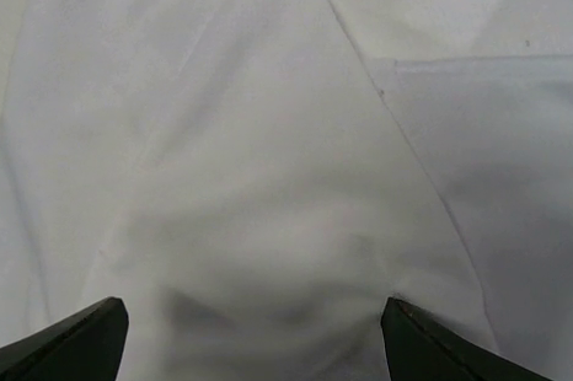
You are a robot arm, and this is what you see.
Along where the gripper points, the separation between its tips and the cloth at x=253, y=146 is 48 mm.
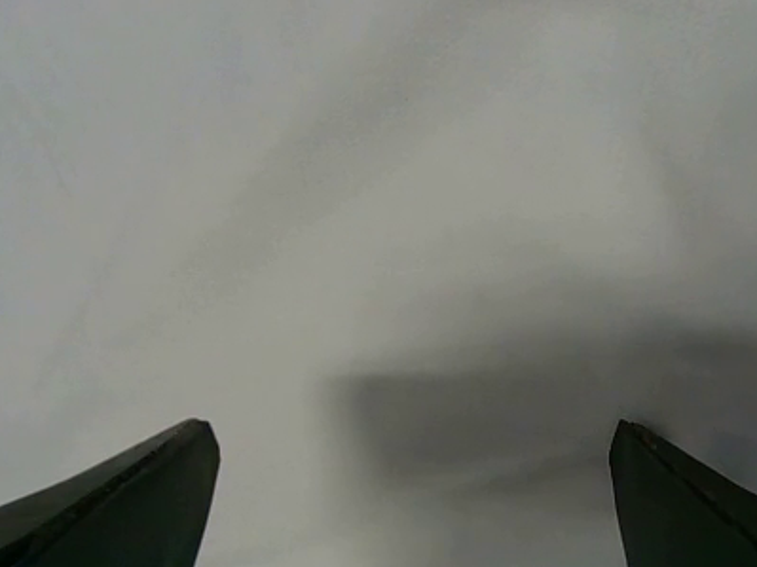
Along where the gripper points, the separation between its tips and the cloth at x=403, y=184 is 43 mm.
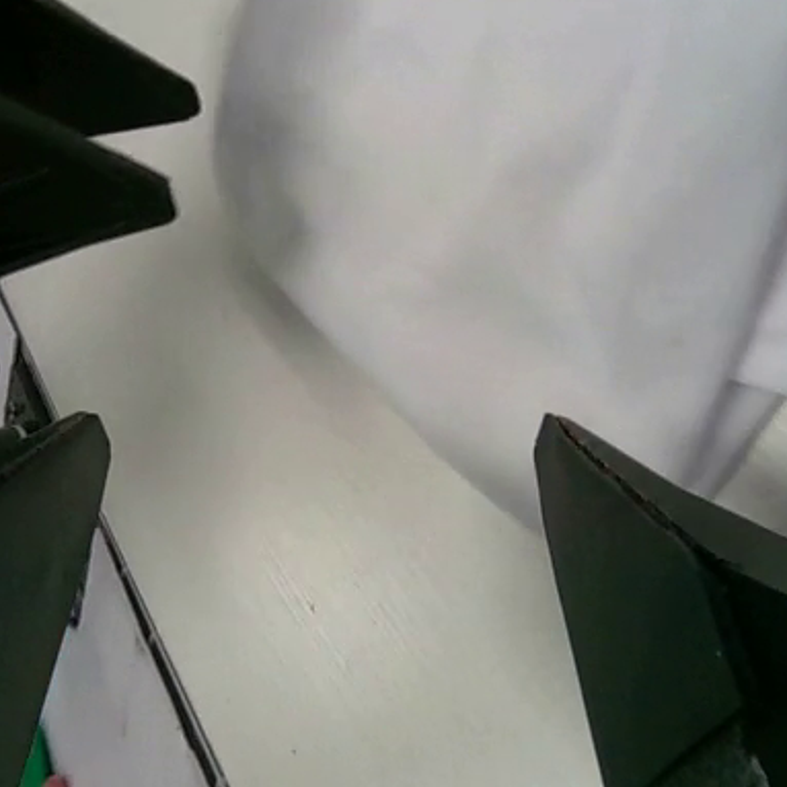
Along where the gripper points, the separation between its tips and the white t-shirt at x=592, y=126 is 102 mm.
